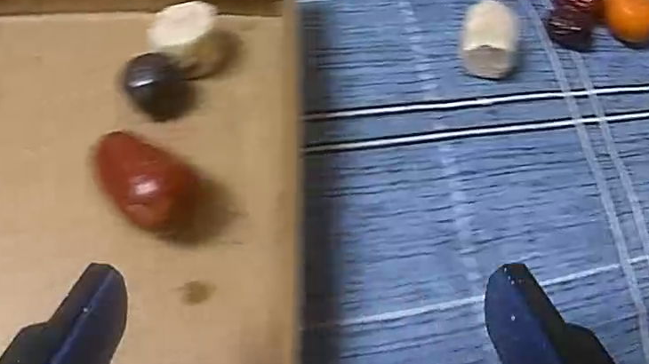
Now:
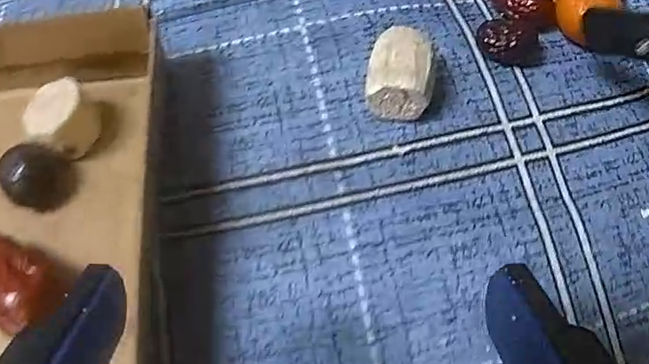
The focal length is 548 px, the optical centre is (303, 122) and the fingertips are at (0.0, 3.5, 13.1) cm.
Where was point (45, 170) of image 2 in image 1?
[168, 82]
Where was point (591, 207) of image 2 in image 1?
[633, 165]
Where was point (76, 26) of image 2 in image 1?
out of view
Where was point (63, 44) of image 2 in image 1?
out of view
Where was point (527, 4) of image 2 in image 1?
[585, 1]
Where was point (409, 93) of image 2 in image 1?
[501, 52]
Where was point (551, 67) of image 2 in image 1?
[601, 55]
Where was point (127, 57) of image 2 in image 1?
out of view
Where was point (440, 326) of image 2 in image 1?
[524, 244]
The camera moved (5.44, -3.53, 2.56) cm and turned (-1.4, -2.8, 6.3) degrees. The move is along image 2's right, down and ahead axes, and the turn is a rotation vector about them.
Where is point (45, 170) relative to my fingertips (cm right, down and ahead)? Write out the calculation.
In image 1: (168, 82)
Lens distortion: too large to triangulate
Depth by eye ~ 19.0 cm
Right of the camera ~ -9.7 cm
Down from the camera ~ 1.8 cm
Offset = (right, down, depth) - fingertips = (-9.7, 1.8, 19.0) - (0.0, 3.5, 13.1) = (-9.7, -1.7, 5.9) cm
Between the fingers? no
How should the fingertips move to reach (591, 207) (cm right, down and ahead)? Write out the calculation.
In image 1: (633, 165)
Lens distortion: too large to triangulate
Depth by eye ~ 18.5 cm
Right of the camera ~ 10.9 cm
Down from the camera ~ 3.2 cm
Offset = (right, down, depth) - fingertips = (10.9, 3.2, 18.5) - (0.0, 3.5, 13.1) = (10.9, -0.3, 5.4) cm
Between the fingers? no
